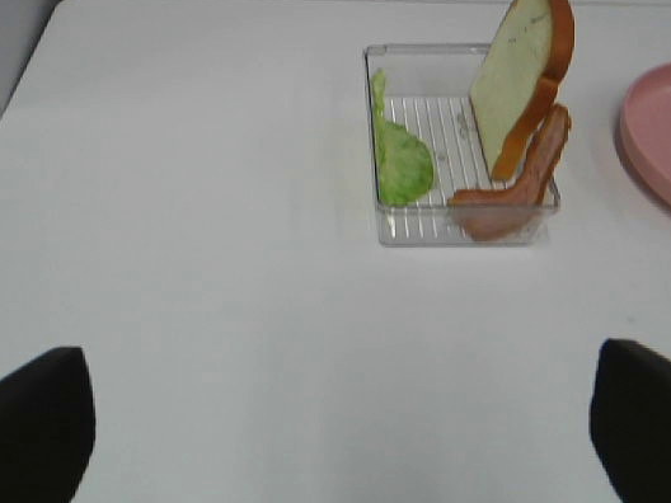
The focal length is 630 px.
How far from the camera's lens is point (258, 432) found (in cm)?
39.1

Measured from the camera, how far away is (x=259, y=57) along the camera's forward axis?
0.61m

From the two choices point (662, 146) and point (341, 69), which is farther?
point (341, 69)

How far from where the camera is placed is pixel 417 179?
0.51 meters

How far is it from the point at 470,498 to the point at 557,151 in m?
0.24

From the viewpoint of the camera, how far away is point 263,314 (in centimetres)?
44.0

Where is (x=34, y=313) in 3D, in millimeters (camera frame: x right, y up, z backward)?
(-205, -42, -436)

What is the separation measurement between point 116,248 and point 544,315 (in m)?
0.31

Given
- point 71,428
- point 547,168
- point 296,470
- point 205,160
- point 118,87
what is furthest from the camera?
point 118,87

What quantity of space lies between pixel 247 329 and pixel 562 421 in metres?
0.21

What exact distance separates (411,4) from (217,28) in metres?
0.21

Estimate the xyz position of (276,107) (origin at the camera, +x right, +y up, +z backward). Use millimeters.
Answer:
(-54, 132, -567)

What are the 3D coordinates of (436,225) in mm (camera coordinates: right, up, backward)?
(75, 19, -464)

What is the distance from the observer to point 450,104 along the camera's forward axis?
57.6 cm

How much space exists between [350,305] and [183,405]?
12.9 centimetres

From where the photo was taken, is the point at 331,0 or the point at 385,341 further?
the point at 331,0

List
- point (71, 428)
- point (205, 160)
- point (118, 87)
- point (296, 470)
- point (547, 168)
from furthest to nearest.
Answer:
point (118, 87) > point (205, 160) > point (547, 168) > point (296, 470) > point (71, 428)

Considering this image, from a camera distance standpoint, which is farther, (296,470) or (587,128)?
(587,128)

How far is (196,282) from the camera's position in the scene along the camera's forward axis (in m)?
0.45

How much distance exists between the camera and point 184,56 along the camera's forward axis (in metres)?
0.61

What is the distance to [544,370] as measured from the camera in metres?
0.42

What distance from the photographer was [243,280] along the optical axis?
1.494ft

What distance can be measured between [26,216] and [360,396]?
11.41 inches
